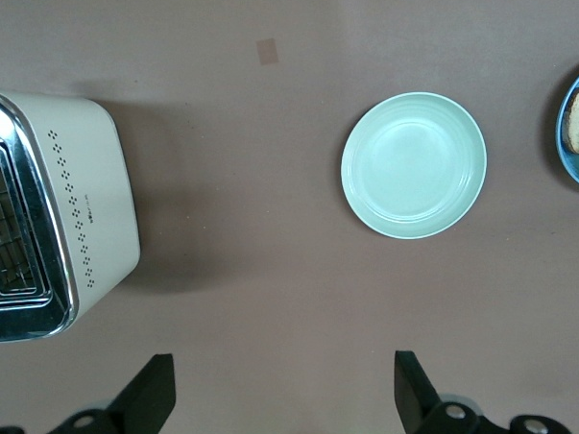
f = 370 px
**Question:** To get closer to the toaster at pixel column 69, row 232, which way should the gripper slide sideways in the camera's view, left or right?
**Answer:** left

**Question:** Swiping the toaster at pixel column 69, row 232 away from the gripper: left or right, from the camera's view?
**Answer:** left

